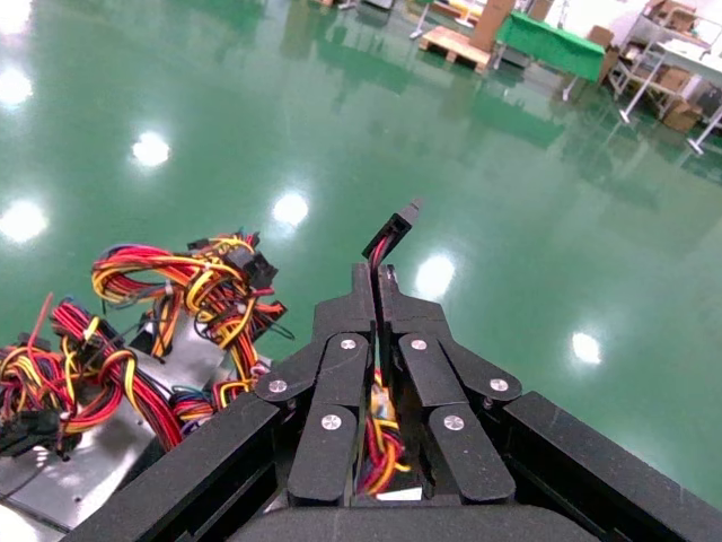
<question>Estimate the distance from the camera to the point at (87,20). Round it.</question>
<answer>2.7 meters</answer>
<question>Estimate the distance from the camera to the point at (148,291). Round it.</question>
<answer>0.3 meters</answer>
<question>Estimate the distance from the camera to the point at (58,279). Round it.</question>
<answer>1.4 meters</answer>
<question>Estimate the distance from the camera to the point at (84,107). Round it.</question>
<answer>2.1 meters</answer>
<question>Estimate the distance from the camera to the point at (554,487). Round it.</question>
<answer>0.1 meters</answer>
<question>Estimate the distance from the camera to the point at (35,142). Round it.</question>
<answer>1.8 meters</answer>
<question>Estimate the distance that separates the point at (35,142) and the point at (554,487). Round it.</question>
<answer>2.2 meters</answer>
